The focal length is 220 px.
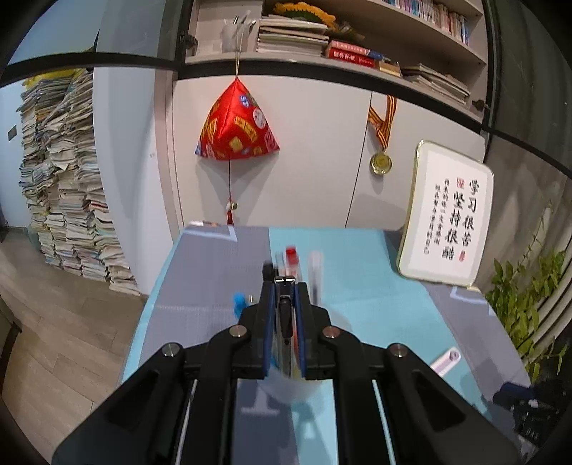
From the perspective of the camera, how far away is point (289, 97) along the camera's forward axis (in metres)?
0.465

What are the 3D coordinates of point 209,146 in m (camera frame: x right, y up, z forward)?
(-0.166, 0.187, 0.423)

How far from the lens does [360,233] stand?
0.443m

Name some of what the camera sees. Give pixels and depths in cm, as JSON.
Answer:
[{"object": "dark pen", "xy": [285, 318], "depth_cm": 11.1}]

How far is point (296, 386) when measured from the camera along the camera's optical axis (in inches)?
7.34

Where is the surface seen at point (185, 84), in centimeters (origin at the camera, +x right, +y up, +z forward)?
(-25.9, 37.8, 41.8)

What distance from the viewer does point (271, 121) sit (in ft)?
1.628

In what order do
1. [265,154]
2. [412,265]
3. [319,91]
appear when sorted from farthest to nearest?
[265,154] → [319,91] → [412,265]

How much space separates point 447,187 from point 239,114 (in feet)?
1.361

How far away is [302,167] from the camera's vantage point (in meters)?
0.574

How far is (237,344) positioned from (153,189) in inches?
22.96

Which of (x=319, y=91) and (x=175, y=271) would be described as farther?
(x=319, y=91)

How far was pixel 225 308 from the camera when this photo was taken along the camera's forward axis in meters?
0.263

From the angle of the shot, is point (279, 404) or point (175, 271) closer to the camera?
point (279, 404)

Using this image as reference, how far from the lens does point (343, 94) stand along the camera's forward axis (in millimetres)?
463

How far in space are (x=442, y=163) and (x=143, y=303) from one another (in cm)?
111.8

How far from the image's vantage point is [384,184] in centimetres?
61.1

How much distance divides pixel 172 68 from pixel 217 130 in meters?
0.267
